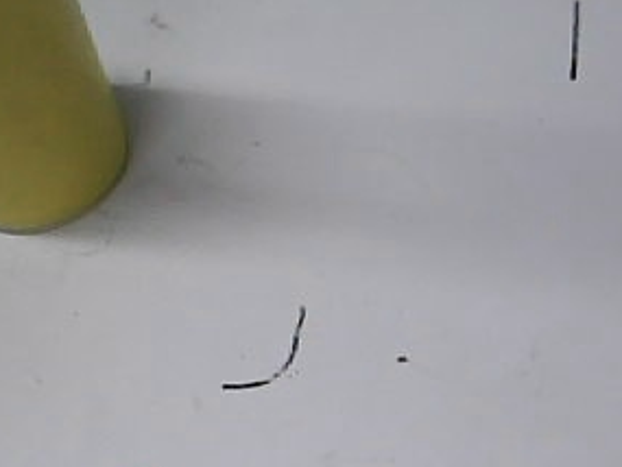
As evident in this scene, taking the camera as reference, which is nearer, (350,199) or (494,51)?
(350,199)

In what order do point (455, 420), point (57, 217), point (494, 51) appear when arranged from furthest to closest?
point (494, 51), point (57, 217), point (455, 420)

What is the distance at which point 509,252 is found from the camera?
1.164ft

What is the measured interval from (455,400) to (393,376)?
0.021 metres

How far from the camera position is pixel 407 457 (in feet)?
1.060

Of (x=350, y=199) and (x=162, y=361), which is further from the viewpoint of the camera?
(x=350, y=199)

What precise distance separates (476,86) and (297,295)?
0.105 m

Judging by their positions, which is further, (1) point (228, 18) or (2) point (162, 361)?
(1) point (228, 18)

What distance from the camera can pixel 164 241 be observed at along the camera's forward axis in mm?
365

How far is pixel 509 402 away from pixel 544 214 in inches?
2.73

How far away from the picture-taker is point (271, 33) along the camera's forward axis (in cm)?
40.5

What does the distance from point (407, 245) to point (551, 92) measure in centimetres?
8.2

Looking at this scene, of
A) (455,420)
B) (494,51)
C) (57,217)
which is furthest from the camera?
(494,51)

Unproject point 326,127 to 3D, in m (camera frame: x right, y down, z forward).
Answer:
(0.006, -0.038, 0.383)

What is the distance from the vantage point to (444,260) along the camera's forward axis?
13.97 inches

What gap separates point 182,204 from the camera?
1.220 feet

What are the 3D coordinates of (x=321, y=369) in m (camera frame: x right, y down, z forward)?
(0.003, 0.043, 0.339)

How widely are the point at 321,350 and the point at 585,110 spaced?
0.131m

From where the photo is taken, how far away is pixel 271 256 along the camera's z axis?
360 mm

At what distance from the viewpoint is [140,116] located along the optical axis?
39.0cm

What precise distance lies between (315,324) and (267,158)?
6.6 cm

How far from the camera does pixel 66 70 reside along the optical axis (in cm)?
32.3

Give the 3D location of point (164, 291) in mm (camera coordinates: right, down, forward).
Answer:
(-47, 19, 356)
